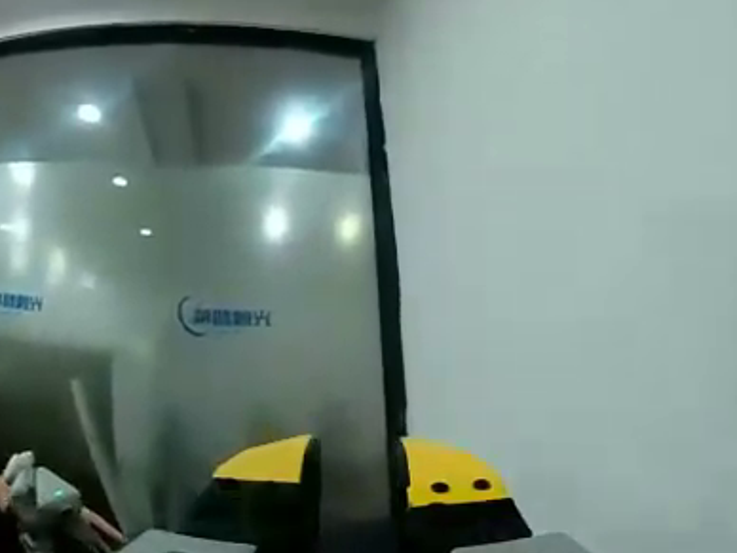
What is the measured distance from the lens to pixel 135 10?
1040 millimetres

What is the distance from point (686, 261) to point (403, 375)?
81.6 cm

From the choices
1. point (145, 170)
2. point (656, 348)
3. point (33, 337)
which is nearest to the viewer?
point (656, 348)

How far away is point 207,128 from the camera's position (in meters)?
1.097

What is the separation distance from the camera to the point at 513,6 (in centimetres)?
56.6

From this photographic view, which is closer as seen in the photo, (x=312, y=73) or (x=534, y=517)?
(x=534, y=517)

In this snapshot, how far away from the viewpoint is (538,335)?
56.5cm

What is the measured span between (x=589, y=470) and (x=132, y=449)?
3.235ft

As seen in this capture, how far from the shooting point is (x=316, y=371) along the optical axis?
1.023m

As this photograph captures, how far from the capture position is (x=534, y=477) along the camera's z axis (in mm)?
535

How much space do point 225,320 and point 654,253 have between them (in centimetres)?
93.0

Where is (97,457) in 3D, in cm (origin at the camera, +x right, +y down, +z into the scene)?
(-68.7, 47.5, 78.5)

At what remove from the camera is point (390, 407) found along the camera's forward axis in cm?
104.1

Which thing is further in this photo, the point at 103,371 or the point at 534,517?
the point at 103,371

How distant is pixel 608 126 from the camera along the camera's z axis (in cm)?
41.5

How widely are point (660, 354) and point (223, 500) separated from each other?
0.450 m

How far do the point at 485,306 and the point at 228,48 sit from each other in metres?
1.211

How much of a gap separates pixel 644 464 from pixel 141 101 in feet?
4.834

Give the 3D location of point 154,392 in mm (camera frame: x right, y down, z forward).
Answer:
(-534, 298, 881)

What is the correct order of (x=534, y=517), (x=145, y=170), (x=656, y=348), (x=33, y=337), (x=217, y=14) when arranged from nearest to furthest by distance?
(x=656, y=348), (x=534, y=517), (x=33, y=337), (x=145, y=170), (x=217, y=14)

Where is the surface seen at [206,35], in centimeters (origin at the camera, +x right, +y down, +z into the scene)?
(-58.8, -86.8, 118.1)

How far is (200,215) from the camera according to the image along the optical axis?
1.028 metres

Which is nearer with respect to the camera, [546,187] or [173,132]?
[546,187]
